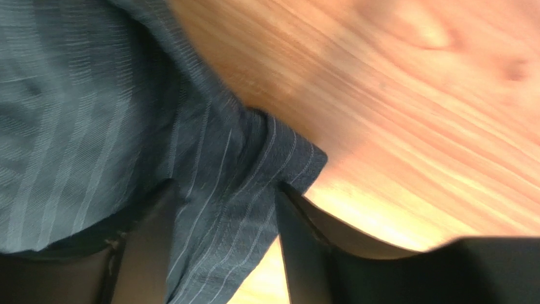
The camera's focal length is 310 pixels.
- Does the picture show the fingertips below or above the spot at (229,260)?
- Above
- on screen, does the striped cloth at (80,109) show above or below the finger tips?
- Above
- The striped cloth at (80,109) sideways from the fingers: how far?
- Left 59 millimeters
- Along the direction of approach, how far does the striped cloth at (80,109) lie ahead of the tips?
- 11 millimeters
